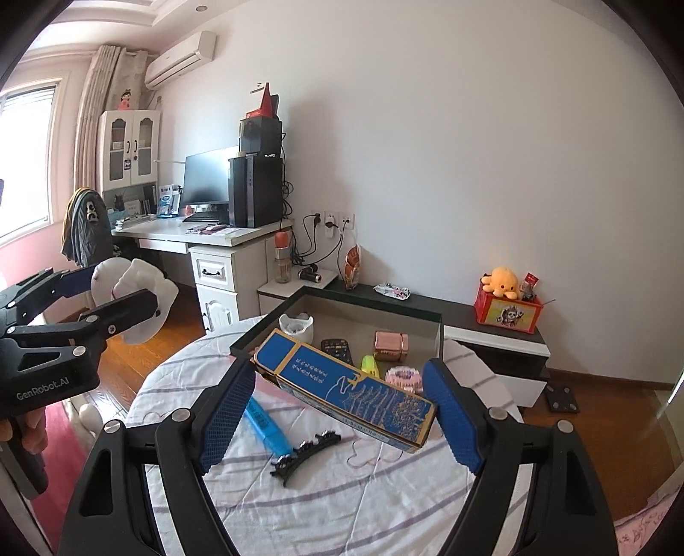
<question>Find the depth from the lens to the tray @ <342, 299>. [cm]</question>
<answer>51.0</answer>
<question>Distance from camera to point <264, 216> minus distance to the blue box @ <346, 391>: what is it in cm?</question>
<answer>120.1</answer>
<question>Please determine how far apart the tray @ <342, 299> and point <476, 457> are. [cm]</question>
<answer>45.7</answer>
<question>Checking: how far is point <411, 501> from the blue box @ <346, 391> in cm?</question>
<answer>21.1</answer>
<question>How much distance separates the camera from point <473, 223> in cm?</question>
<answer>117.3</answer>
